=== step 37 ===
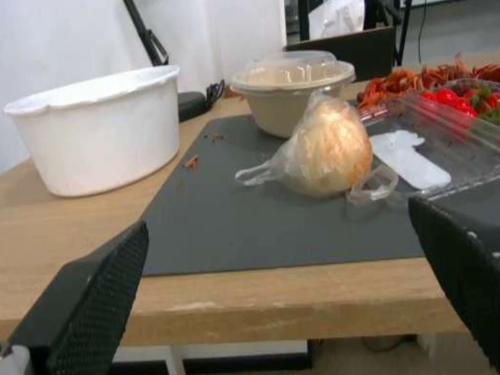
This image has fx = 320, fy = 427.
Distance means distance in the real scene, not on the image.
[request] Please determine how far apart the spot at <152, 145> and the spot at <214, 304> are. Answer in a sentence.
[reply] Between the spot at <152, 145> and the spot at <214, 304>, the distance is 24.9 cm.
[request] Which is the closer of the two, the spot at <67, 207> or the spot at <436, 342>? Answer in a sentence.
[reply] Of the spot at <67, 207> and the spot at <436, 342>, the lower depth value goes to the spot at <67, 207>.
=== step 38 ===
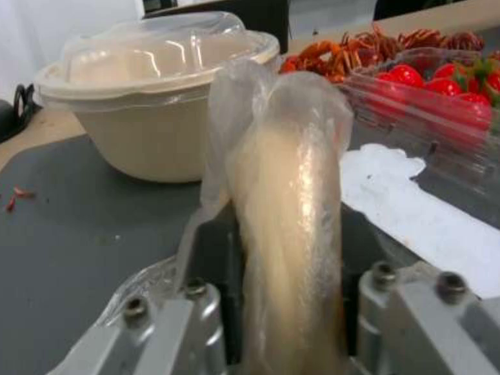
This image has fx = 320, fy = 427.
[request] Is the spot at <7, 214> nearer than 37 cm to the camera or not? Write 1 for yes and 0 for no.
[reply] 1
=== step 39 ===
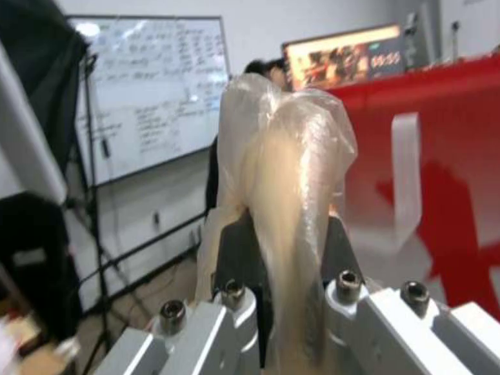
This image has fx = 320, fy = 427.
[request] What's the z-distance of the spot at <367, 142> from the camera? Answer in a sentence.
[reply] The camera sees the spot at <367, 142> at a depth of 37.3 cm.
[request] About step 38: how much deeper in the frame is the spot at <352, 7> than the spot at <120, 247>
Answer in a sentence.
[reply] Seen from the camera, the spot at <352, 7> lies further off than the spot at <120, 247> by about 257.7 cm.
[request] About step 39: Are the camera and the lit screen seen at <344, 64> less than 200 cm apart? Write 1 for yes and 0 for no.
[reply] 1
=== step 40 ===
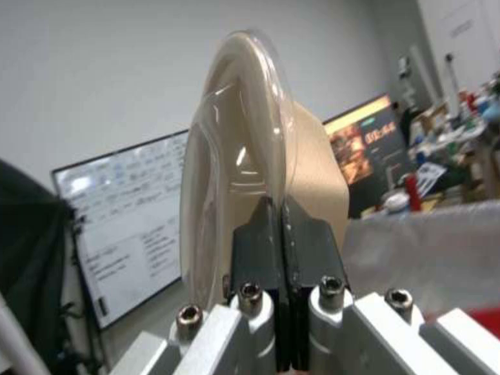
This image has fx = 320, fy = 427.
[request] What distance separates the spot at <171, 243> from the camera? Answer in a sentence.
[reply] The camera sees the spot at <171, 243> at a depth of 251.7 cm.
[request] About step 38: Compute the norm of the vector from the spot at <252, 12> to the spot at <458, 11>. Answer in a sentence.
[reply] The actual distance between the spot at <252, 12> and the spot at <458, 11> is close to 43.4 cm.
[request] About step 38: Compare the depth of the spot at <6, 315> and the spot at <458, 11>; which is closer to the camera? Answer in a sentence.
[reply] Of the two, the spot at <6, 315> and the spot at <458, 11>, the one nearest the camera is the spot at <6, 315>.
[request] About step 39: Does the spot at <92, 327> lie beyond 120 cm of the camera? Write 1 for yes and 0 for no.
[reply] 1
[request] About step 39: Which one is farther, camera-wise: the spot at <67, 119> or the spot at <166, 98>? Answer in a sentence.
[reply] Of the spot at <67, 119> and the spot at <166, 98>, the camera is farther from the spot at <166, 98>.
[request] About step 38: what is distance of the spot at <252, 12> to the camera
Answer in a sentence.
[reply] The camera is separated from the spot at <252, 12> by 48.9 cm.
